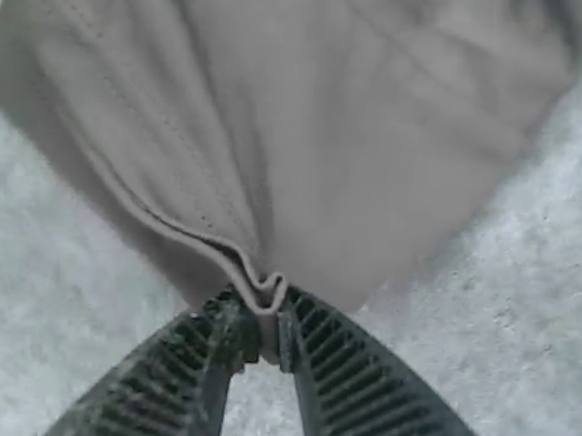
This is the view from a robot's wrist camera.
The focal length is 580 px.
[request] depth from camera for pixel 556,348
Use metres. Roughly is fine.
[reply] Somewhere near 0.18 m.
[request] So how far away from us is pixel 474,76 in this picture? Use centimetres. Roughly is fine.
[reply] It's about 17 cm away.
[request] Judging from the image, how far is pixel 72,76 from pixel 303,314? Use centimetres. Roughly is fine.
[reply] They're about 10 cm apart.
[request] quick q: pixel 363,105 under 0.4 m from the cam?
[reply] yes
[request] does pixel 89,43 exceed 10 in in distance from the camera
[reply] no
